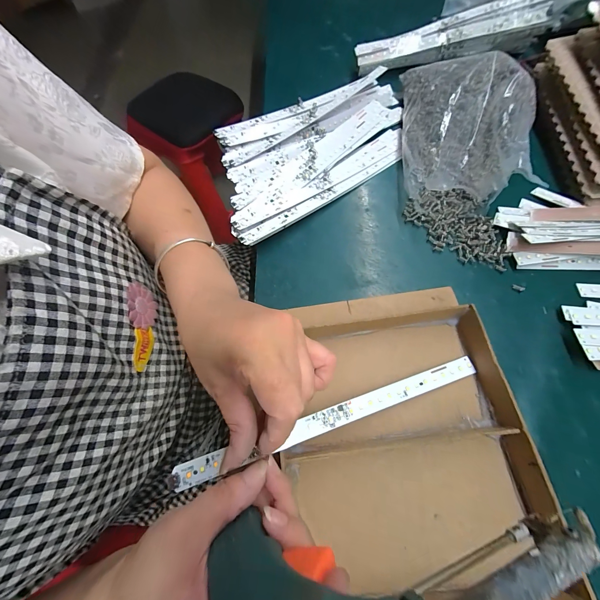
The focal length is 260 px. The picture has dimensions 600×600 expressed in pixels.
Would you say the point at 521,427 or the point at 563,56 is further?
the point at 563,56

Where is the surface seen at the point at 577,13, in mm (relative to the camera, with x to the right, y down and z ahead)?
(457, -472, 436)

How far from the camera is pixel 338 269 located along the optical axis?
1.071 ft

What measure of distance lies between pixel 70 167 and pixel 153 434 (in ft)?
0.743

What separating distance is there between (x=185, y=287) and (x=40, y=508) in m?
0.153

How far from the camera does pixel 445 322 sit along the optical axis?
0.283m

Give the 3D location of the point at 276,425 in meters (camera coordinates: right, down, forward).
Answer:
(-0.013, 0.070, 0.147)

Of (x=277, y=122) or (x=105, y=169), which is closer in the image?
(x=105, y=169)

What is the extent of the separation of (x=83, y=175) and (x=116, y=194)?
32 mm

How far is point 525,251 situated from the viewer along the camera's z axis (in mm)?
300

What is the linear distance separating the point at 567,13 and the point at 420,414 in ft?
2.289

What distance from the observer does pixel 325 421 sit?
23.3 centimetres

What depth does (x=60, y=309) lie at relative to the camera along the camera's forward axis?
158mm

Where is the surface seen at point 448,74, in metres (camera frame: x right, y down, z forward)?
(0.199, -0.303, 0.354)

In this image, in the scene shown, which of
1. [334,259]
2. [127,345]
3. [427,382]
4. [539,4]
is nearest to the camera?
[127,345]

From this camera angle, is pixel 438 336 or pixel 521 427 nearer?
pixel 521 427

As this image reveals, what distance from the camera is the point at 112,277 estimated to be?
0.663 feet

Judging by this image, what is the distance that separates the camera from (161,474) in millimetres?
298

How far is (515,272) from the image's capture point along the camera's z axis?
0.303 m

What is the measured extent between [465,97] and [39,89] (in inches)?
17.33

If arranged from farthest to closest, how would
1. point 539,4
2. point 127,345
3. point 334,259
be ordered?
point 539,4, point 334,259, point 127,345

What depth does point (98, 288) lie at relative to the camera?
18.9cm

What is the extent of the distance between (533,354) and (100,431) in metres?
0.389
